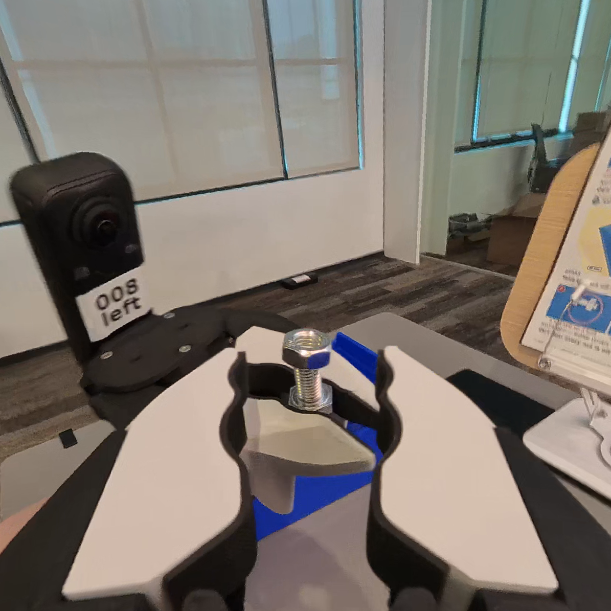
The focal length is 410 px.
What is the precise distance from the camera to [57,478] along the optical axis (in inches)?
20.99

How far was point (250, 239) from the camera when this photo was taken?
3182mm

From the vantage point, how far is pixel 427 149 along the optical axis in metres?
3.594

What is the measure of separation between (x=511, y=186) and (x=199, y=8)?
11.453 feet

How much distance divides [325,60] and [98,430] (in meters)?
3.240

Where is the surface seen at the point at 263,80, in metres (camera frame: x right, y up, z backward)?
(-0.270, 1.440, -3.041)

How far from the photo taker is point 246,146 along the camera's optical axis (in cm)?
307.4

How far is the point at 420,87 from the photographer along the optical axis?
3.204m

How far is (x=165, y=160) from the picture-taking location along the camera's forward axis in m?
2.815

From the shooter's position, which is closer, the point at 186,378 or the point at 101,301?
the point at 186,378

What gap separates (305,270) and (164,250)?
1139 mm

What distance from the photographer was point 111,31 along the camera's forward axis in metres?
2.536

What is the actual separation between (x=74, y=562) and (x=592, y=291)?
502 millimetres

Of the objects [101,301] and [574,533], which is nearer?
[574,533]

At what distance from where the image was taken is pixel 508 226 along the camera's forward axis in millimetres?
3416

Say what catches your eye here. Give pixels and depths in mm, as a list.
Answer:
- nut (307, 356): 137 mm

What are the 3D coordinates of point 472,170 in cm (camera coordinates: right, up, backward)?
(165.8, 127.1, -431.0)
